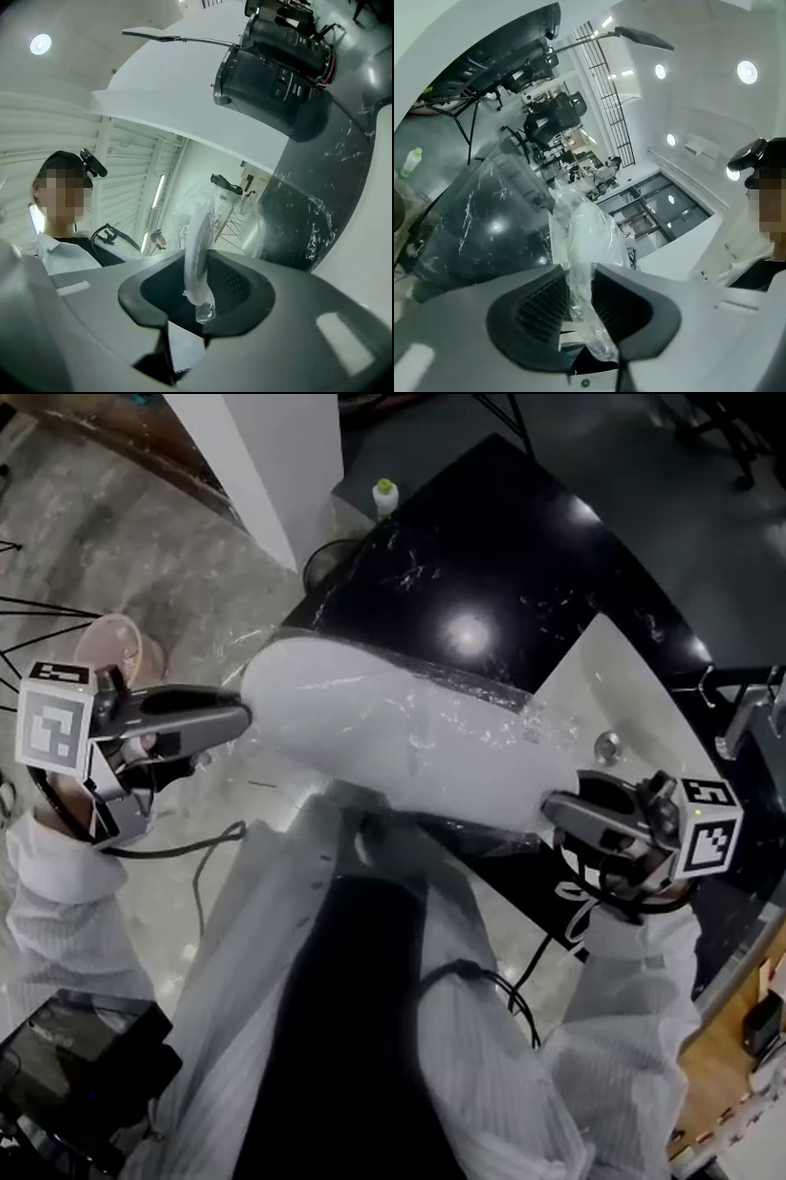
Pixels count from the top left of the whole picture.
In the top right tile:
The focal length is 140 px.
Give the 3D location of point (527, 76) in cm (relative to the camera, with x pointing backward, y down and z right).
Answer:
(-151.1, -165.4, -83.0)

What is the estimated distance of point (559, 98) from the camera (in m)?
1.53

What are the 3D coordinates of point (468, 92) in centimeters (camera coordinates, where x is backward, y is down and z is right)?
(-93.2, -102.3, -117.3)

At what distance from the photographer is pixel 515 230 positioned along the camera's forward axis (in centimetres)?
27.1

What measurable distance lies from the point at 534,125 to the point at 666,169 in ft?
20.95

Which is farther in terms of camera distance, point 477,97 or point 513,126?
point 513,126

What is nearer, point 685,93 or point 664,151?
point 685,93

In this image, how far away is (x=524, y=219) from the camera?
1.060 ft

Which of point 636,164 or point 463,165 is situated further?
point 636,164

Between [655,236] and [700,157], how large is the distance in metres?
3.41

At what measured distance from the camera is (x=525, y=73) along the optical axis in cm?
146.1

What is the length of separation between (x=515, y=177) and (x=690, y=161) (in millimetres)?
6725

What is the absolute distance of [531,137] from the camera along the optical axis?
1.67 metres

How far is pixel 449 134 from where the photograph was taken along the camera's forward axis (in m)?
0.74

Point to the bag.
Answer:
(584, 235)

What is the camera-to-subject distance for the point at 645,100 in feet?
18.23

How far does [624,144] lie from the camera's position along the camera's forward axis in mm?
6740

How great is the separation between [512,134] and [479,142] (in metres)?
0.74
